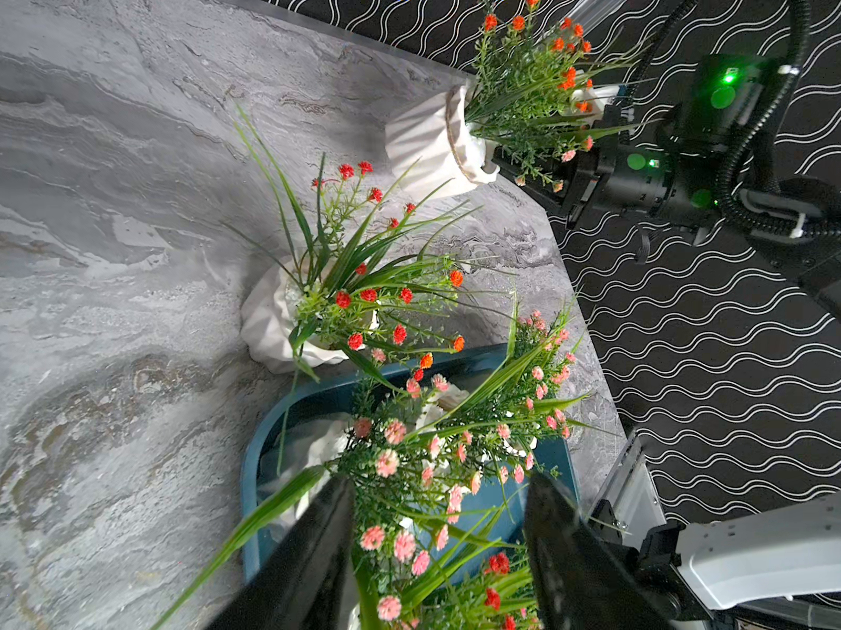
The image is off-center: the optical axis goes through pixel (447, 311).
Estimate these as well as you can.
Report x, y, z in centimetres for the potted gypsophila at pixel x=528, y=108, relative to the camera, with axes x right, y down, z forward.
(7.1, -15.0, 29.5)
